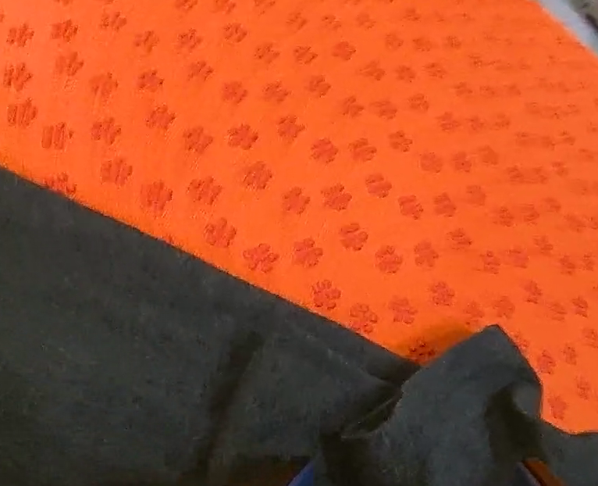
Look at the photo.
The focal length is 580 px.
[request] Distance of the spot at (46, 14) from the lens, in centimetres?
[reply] 21 centimetres
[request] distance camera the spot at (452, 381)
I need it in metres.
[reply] 0.20 metres
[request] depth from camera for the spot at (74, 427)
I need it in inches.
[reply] 6 inches
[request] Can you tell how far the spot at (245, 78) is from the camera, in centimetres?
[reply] 24 centimetres
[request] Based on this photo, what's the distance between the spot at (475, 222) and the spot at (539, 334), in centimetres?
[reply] 6 centimetres
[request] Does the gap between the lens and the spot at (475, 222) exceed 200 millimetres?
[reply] yes
